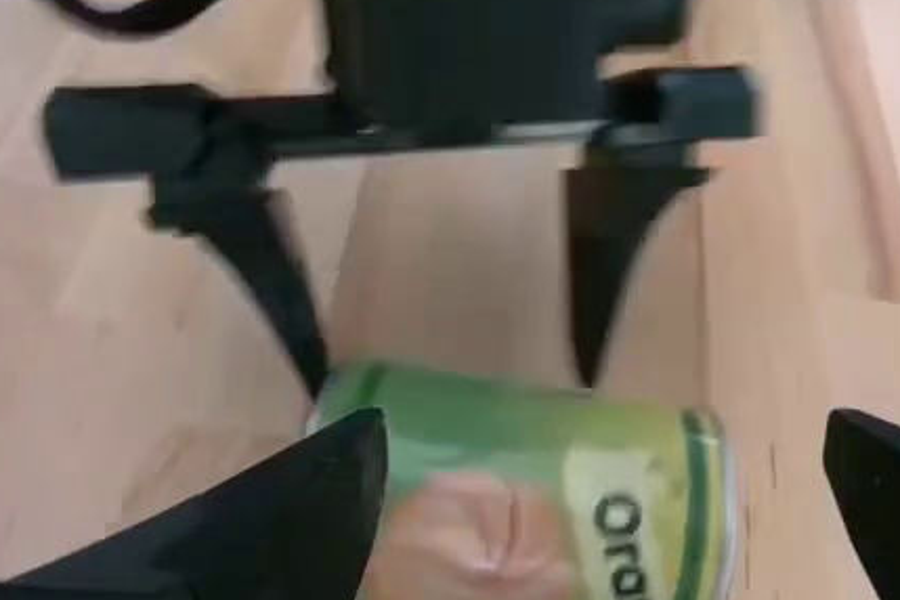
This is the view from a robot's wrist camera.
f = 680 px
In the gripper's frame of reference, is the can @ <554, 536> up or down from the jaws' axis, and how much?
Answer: Down by 1.8 in.
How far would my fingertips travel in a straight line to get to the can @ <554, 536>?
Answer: About 2.2 in.
